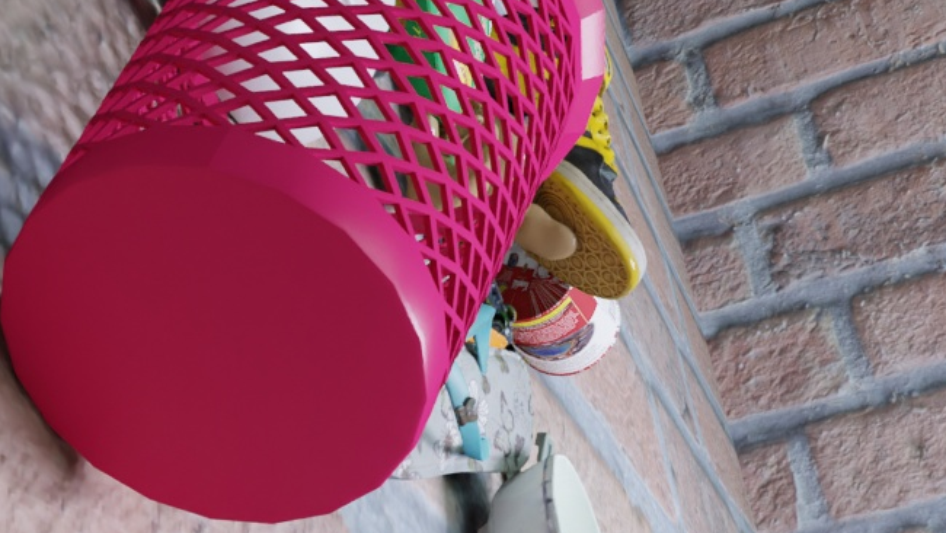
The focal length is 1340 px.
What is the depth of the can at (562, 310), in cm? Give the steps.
Endpoints: (496, 278), (615, 343)
Real size ≈ 10.1 cm
Size in the image = √((615 - 496)² + (343 - 278)²) = 136 px
Depth = focal length × real size / size in the image = 1340 × 10.1 / 136 = 99.5 cm
